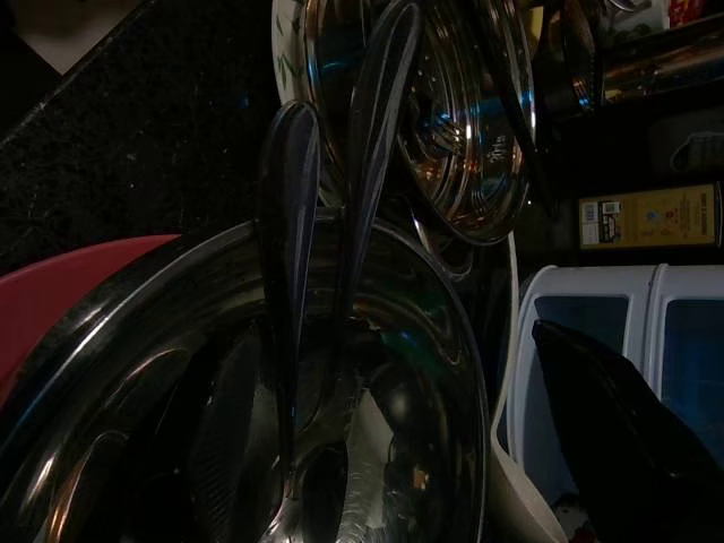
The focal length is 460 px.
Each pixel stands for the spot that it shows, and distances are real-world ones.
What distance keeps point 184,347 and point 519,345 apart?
1.080 feet

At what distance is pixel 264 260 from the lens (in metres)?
0.099

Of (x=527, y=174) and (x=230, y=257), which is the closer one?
(x=230, y=257)

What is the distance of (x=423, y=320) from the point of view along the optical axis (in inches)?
6.07

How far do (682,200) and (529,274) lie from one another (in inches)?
8.81

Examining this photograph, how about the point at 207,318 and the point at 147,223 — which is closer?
the point at 207,318

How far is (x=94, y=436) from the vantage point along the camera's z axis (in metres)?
0.088

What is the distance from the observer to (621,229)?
0.554 metres

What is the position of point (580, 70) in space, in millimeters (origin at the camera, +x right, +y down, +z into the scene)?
(225, -196, 470)

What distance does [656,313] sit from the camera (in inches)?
13.39

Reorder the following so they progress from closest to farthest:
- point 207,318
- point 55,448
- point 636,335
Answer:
point 55,448, point 207,318, point 636,335

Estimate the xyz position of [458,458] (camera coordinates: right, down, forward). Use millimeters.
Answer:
(35, 72, 166)

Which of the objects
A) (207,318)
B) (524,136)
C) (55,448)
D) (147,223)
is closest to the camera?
(55,448)

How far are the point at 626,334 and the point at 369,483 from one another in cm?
27.3

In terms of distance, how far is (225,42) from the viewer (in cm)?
18.1

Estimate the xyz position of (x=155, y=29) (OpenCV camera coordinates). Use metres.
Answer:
(-0.073, -0.081, 0.160)

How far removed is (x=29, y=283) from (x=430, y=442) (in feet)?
0.435

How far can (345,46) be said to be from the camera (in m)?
0.187

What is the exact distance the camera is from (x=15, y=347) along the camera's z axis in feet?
0.371

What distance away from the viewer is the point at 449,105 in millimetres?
268

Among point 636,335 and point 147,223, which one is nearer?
point 147,223

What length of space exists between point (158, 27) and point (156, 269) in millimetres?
116

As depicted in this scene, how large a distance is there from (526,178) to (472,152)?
3.8cm
